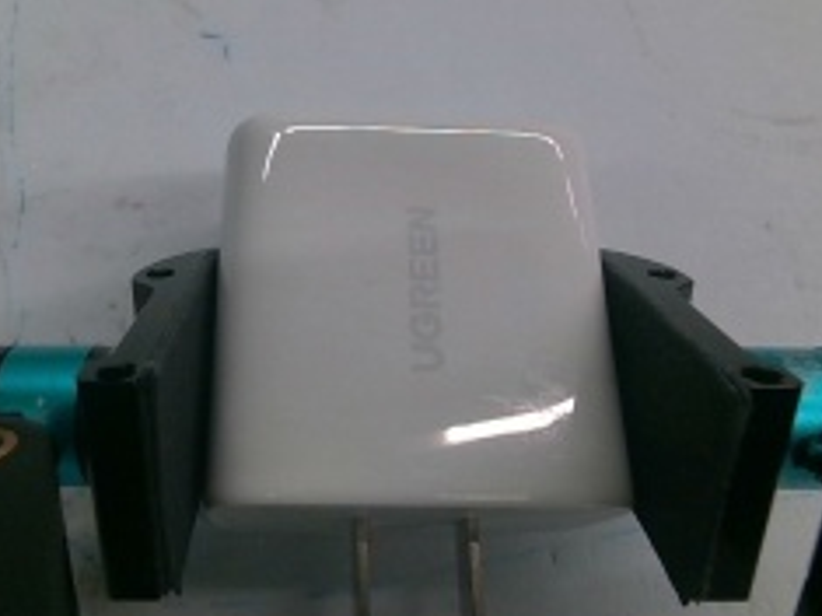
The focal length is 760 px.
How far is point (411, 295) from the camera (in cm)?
8.7
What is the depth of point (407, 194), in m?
0.091
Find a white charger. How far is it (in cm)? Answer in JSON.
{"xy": [414, 393], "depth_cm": 8.3}
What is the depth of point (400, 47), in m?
0.136
